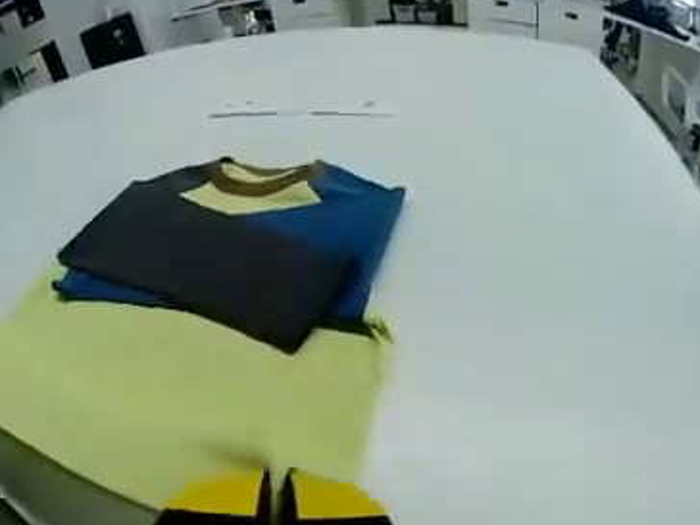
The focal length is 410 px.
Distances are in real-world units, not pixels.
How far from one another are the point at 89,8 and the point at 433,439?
130.57 inches

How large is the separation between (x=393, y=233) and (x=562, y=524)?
0.257m

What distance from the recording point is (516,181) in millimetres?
395

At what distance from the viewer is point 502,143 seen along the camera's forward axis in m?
0.456

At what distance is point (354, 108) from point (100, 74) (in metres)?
1.136

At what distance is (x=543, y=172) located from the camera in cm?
40.8

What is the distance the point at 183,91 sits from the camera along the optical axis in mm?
730

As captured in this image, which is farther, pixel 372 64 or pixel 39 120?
pixel 39 120

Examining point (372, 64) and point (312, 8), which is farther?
point (312, 8)

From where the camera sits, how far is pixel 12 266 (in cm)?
36.0

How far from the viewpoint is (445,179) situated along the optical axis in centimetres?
40.2

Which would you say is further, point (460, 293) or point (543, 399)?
point (460, 293)

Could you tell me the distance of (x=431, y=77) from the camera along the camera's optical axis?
2.080ft

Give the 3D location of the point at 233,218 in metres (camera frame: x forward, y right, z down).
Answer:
(0.371, -0.109, -0.043)

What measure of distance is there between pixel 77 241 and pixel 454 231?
0.385m

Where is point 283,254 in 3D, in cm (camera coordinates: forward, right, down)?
(32.8, -5.4, -0.6)

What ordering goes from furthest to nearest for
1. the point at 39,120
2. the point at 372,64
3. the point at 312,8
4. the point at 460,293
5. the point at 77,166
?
1. the point at 312,8
2. the point at 39,120
3. the point at 372,64
4. the point at 77,166
5. the point at 460,293

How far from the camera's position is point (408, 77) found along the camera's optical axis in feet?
2.088

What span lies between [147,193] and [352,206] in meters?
0.245

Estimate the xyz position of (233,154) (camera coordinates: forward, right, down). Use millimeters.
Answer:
(480, -142, -137)

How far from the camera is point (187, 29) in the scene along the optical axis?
255.5 centimetres

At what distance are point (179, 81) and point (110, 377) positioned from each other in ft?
2.501

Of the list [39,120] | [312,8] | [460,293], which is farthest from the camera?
[312,8]
